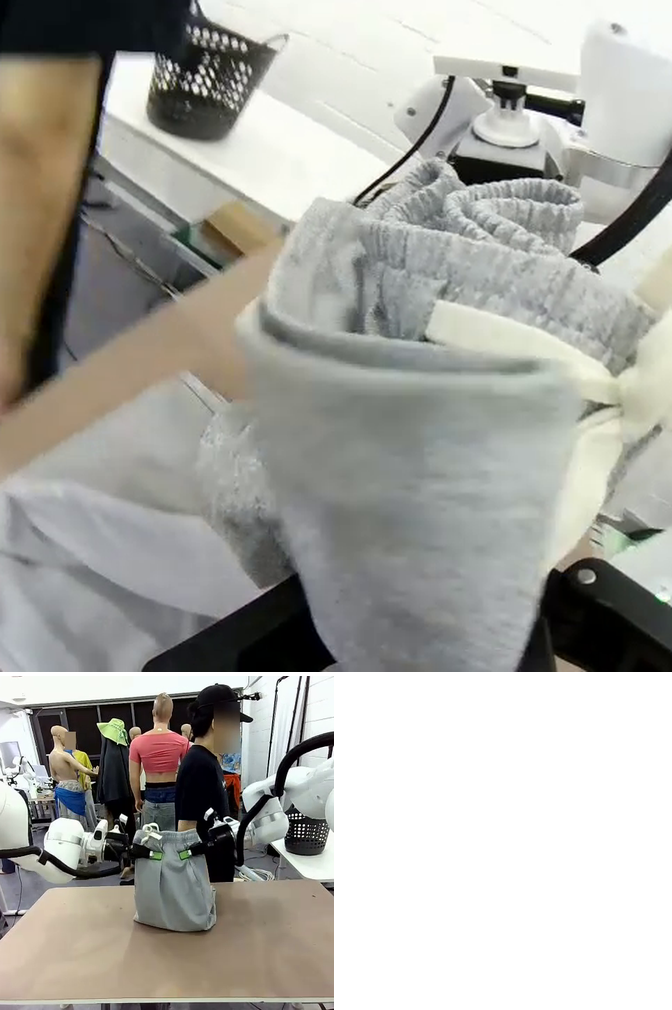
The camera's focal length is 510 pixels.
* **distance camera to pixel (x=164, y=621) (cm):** 30
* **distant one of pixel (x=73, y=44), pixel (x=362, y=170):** pixel (x=362, y=170)
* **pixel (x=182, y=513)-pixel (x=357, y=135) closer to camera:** pixel (x=182, y=513)
